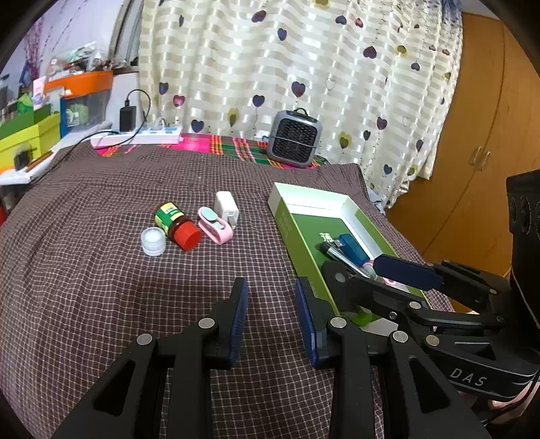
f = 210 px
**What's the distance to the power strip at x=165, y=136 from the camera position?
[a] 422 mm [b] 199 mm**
a

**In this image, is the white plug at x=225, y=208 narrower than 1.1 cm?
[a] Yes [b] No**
b

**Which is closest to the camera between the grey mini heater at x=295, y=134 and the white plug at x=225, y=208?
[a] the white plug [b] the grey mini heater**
a

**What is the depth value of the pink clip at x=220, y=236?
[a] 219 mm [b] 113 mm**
a

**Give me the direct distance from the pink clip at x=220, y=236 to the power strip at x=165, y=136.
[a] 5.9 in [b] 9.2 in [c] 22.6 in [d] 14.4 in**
d

